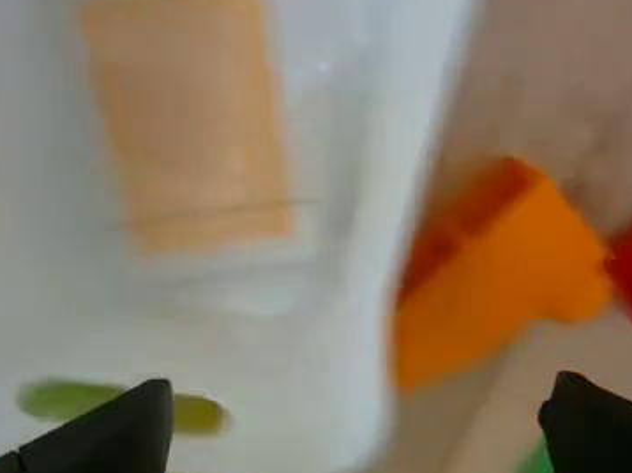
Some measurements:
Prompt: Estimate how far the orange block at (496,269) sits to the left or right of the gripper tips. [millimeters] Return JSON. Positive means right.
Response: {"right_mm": 52}

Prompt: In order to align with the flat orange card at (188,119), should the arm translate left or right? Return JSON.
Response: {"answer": "left"}

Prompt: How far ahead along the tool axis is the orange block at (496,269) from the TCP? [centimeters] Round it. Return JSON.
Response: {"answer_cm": 8}

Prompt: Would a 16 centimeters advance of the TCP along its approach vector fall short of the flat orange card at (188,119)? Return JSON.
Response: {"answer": false}

